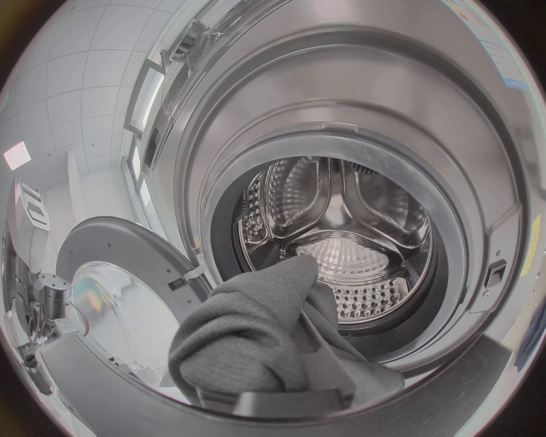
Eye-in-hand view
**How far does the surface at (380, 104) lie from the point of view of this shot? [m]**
0.062 m

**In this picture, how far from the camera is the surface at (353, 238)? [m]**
0.376 m

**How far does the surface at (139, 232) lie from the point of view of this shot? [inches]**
8.1 in

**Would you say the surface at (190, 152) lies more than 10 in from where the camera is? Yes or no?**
no

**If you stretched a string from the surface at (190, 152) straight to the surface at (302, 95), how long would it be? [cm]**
14.6 cm

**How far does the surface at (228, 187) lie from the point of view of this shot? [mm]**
147 mm

